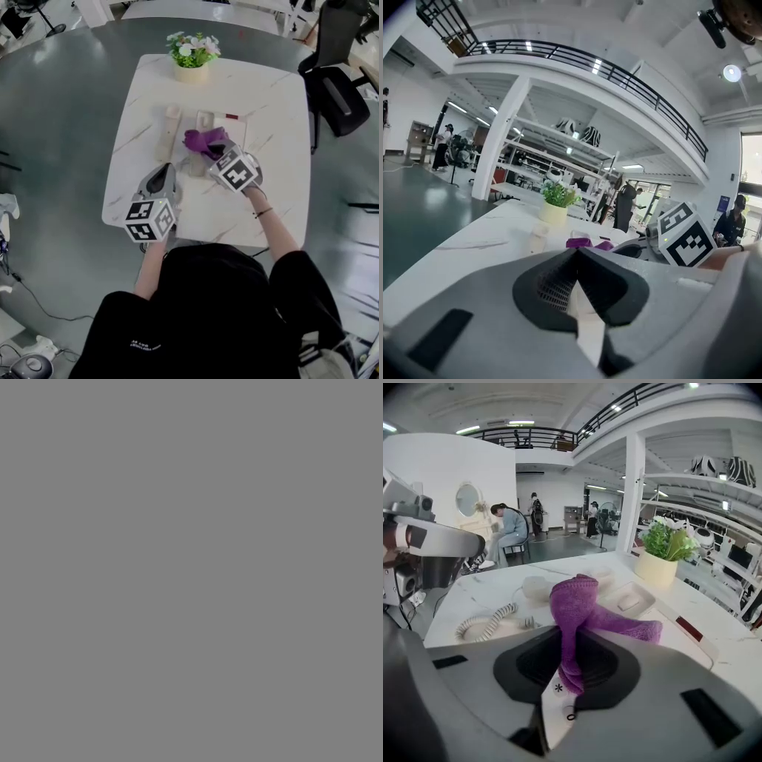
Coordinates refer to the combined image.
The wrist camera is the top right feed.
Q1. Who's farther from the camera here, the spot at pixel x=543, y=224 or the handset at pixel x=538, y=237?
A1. The spot at pixel x=543, y=224.

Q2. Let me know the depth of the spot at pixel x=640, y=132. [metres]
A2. 1.880m.

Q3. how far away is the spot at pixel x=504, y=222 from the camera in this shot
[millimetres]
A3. 334mm.

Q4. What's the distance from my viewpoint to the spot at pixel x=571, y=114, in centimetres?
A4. 270.0cm.

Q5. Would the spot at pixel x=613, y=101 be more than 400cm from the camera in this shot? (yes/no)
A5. No.

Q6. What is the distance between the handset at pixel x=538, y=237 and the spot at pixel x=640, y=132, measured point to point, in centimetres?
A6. 251.3cm.

